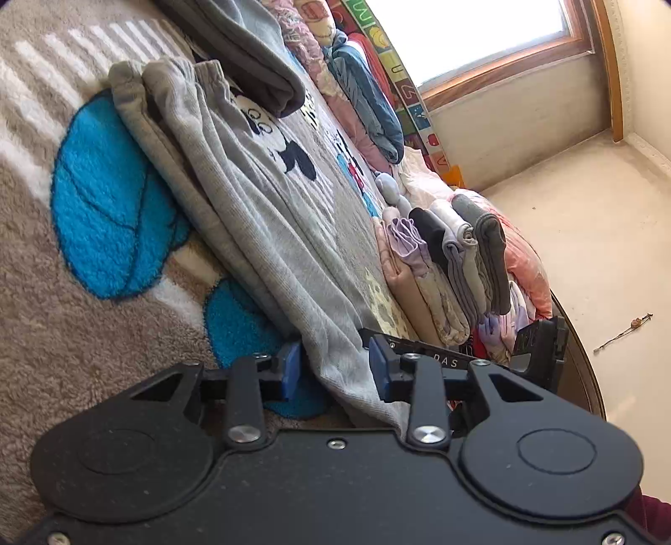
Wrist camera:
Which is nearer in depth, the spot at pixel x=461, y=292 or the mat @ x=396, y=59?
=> The spot at pixel x=461, y=292.
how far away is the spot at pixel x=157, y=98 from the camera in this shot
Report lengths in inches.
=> 4.6 in.
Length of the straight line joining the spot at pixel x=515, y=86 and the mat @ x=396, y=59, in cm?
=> 81.0 cm.
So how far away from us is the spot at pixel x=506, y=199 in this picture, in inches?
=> 73.0 in.
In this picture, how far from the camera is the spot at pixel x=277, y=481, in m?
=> 0.047 m.
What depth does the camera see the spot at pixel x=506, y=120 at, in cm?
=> 162.9 cm.
